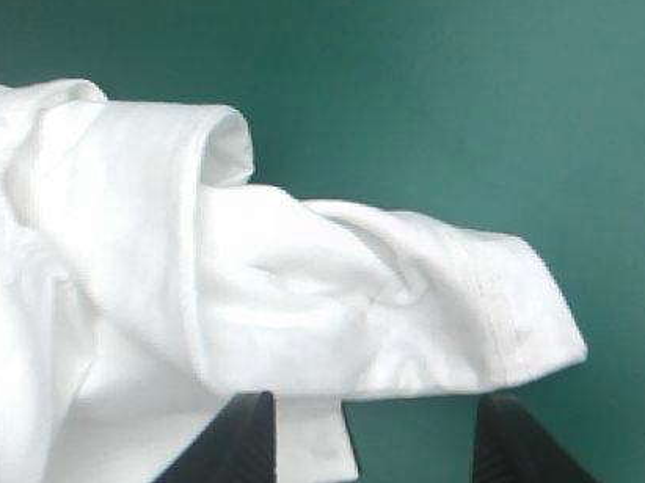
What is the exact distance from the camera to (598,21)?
227mm

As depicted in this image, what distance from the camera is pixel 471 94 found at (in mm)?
237

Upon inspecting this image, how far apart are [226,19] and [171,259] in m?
0.101

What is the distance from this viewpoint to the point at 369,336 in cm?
22.1

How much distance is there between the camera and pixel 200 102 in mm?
263

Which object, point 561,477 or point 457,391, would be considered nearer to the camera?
point 561,477

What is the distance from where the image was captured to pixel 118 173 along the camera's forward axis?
0.209m

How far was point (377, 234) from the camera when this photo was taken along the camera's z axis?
214 millimetres

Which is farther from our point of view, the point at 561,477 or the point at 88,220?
the point at 88,220

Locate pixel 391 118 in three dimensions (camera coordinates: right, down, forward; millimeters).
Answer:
(22, -39, 244)

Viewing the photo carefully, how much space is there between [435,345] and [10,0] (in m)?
0.195

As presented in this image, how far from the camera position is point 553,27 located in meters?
0.231

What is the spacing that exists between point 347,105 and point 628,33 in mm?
87

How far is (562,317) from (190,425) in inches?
4.43

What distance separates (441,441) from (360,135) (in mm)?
98

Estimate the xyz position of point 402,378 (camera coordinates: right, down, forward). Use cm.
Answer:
(2.3, 4.0, 22.2)

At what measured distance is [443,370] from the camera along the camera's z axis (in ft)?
0.729

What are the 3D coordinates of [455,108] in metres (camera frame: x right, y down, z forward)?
(0.041, -0.041, 0.238)

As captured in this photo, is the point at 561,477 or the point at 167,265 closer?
the point at 561,477

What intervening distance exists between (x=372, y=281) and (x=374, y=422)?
5.0 cm

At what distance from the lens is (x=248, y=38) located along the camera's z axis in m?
0.259
